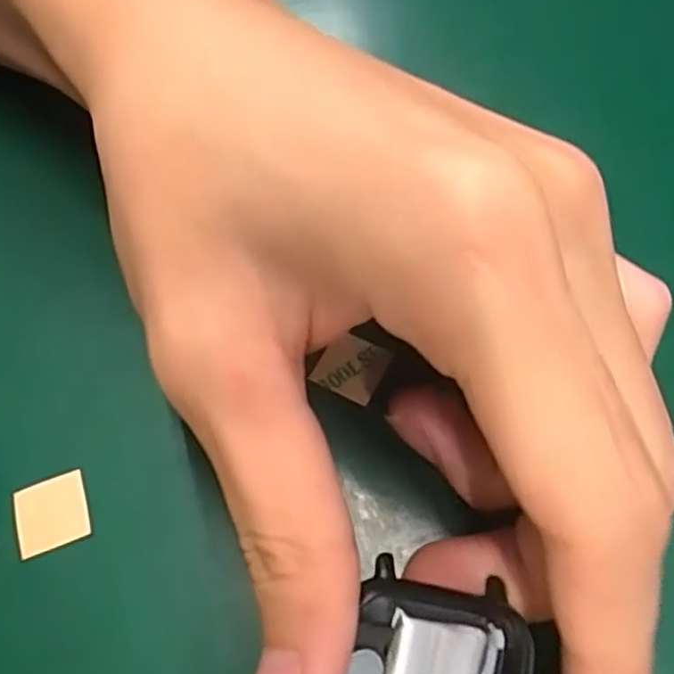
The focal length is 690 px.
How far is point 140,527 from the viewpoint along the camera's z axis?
14.9cm

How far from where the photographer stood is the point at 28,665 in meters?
0.141

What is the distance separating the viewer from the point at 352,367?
0.538ft

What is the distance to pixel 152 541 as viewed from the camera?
148 mm

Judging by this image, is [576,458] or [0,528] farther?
[0,528]

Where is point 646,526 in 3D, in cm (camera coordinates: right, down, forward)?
(4.3, 2.6, 9.7)

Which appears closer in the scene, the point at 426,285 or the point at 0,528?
the point at 426,285

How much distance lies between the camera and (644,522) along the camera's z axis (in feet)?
0.318

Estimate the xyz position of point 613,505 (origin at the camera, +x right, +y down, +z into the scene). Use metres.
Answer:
(0.037, 0.023, 0.095)

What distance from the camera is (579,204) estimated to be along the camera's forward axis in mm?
109

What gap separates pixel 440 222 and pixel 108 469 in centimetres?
10.2

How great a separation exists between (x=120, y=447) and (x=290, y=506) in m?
0.061

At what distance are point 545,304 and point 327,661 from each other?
63mm

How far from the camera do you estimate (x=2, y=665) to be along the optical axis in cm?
14.1

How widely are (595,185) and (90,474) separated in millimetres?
121

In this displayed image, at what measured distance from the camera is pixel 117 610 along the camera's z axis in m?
0.144

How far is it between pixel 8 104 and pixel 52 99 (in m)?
0.023

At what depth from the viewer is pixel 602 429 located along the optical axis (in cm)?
9.5

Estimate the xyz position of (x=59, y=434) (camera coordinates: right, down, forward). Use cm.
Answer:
(-6.5, 2.3, 16.1)

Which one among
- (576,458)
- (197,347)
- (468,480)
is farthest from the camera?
(468,480)

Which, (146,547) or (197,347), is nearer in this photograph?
(197,347)

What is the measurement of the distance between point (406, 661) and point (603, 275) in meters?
0.074

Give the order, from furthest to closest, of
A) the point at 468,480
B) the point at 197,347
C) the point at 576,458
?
the point at 468,480, the point at 197,347, the point at 576,458
